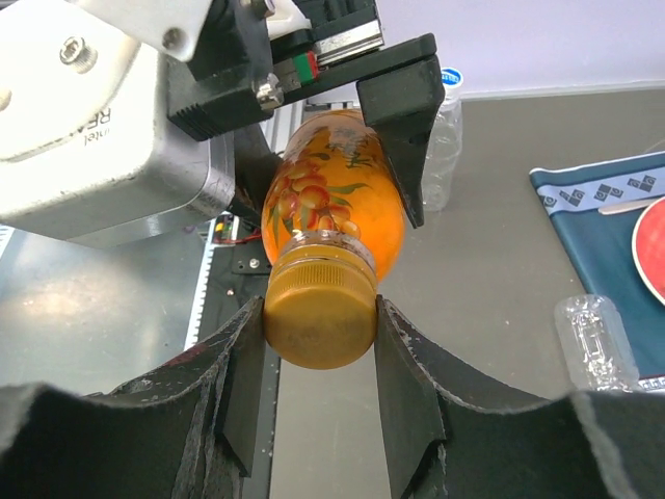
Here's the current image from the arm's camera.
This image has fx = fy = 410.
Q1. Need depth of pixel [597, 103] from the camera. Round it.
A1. Roughly 67 centimetres

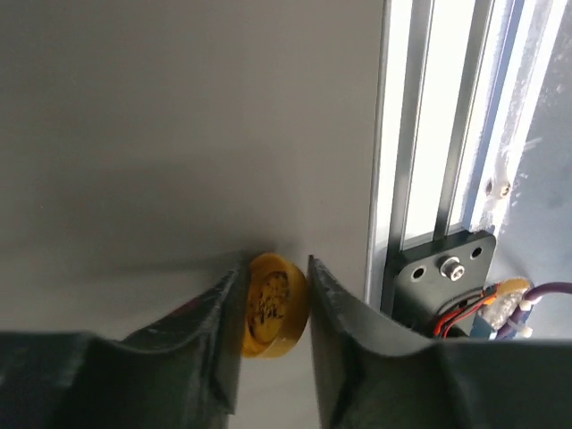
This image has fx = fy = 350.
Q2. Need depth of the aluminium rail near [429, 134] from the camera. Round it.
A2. Roughly 16 centimetres

